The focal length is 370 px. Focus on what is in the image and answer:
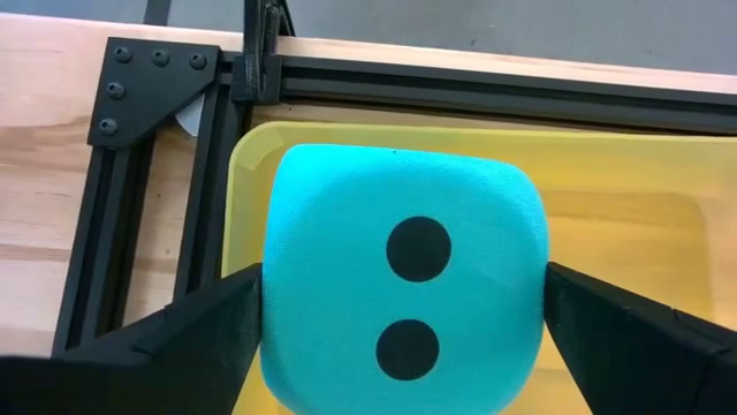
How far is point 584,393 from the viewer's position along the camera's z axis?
0.09 metres

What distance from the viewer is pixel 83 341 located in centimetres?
18.1

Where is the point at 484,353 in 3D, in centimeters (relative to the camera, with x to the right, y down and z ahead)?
(3.0, 3.8, 9.8)

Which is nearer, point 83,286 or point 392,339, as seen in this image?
point 392,339

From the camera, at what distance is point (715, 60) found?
3.046ft

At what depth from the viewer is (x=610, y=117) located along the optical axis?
19.9 cm

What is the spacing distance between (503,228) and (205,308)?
0.07 metres

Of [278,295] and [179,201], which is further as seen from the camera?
[179,201]

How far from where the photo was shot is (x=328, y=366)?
0.10 metres

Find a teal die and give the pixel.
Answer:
(402, 277)

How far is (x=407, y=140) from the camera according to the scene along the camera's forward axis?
0.15 metres

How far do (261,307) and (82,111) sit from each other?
20.0cm

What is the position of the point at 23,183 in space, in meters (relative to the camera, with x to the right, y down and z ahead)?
(-0.198, -0.015, 0.210)

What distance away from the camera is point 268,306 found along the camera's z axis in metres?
0.10

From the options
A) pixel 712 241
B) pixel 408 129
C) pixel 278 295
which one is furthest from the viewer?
pixel 712 241

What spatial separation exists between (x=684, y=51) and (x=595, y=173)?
1074 mm

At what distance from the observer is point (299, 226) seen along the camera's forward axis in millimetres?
96

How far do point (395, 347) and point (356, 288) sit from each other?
19mm
